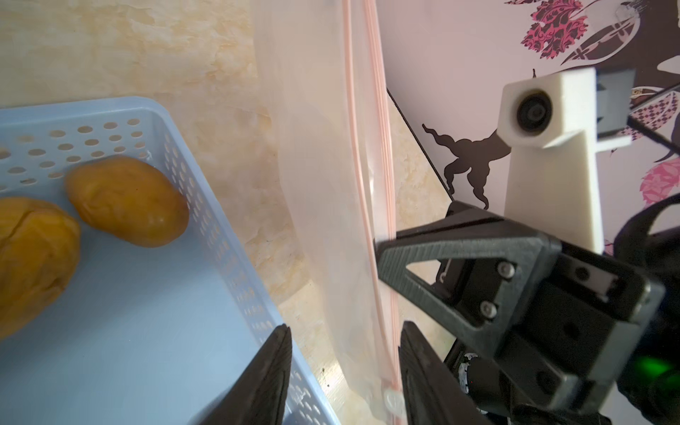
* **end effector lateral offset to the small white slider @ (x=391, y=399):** right: 1.0in
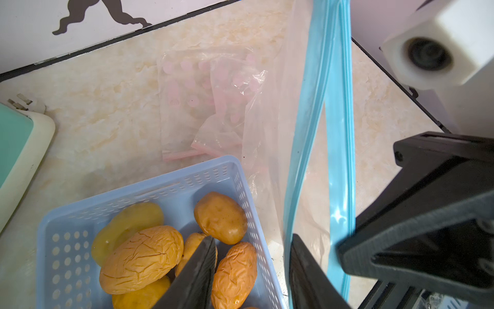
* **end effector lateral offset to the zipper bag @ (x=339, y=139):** right: 1.9in
